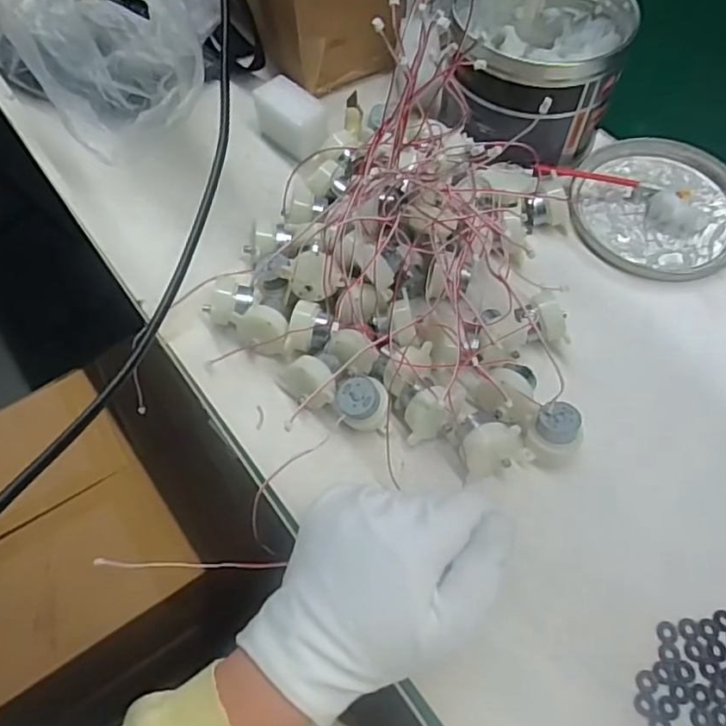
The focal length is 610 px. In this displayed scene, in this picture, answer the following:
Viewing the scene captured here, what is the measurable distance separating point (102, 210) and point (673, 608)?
0.47 metres

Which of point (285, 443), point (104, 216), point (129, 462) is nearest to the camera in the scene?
point (285, 443)

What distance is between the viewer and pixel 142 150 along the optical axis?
0.45 metres

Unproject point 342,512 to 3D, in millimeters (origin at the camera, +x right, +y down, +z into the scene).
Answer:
(-10, 75, 307)

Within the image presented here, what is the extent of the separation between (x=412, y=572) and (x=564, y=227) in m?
0.29

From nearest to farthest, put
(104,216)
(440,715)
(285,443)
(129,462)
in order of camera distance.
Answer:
(440,715) → (285,443) → (104,216) → (129,462)

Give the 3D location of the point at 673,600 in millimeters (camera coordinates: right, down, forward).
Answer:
(167, 128, 324)

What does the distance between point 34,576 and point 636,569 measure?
519 millimetres

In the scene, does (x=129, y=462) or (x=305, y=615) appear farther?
(x=129, y=462)

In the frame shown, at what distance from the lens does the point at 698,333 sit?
0.40 meters

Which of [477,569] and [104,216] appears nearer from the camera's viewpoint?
[477,569]

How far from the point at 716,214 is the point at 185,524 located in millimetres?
527

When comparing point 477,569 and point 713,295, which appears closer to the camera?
point 477,569

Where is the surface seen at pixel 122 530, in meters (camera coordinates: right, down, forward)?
(-0.230, 0.161, 0.589)

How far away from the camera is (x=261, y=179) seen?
478mm

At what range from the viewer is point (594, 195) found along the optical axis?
0.46 m

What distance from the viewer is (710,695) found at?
0.30m

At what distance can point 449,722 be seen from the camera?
1.027 feet

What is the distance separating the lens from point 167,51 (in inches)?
16.56

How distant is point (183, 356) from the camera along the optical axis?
1.322 feet

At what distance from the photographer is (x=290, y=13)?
0.45 metres

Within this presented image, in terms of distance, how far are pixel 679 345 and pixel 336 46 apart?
34.5cm

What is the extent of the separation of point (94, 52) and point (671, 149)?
0.45 metres
